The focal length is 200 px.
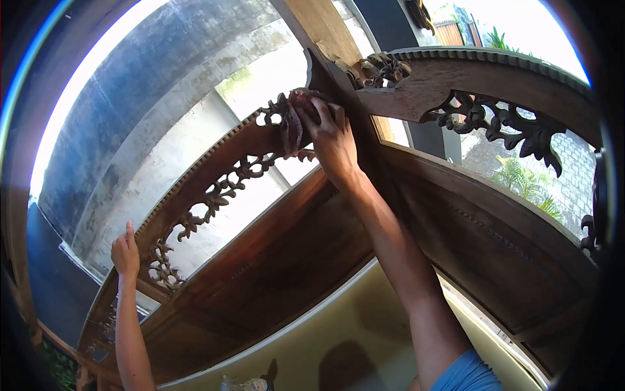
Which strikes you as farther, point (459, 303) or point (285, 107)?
point (459, 303)

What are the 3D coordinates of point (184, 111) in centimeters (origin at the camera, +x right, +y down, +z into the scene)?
(-90.6, -67.4, 121.3)

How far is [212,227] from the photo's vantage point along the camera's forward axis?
1765 mm

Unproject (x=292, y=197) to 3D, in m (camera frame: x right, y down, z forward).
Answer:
(-0.027, -0.007, 0.465)

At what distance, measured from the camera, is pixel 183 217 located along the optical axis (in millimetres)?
372

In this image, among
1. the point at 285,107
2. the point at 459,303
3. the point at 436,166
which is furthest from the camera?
the point at 459,303

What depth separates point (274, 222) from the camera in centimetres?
47.5

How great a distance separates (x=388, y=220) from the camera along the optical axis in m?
0.293

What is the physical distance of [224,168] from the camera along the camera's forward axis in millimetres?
370

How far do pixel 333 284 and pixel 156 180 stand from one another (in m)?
1.611

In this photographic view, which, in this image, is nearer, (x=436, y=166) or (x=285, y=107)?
(x=436, y=166)

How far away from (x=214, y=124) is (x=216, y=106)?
14.5 centimetres

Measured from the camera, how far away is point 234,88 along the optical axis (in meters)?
1.201

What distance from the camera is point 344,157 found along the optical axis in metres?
0.333

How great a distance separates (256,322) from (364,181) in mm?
600

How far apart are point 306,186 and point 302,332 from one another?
0.641m

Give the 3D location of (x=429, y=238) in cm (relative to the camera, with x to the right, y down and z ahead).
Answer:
(34.0, 10.4, 45.6)

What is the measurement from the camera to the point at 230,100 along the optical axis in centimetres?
123.1

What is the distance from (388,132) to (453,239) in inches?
13.61

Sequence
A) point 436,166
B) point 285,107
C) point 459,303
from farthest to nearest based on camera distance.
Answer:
point 459,303
point 285,107
point 436,166

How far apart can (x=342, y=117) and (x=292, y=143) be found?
10.2cm

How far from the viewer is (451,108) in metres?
0.187
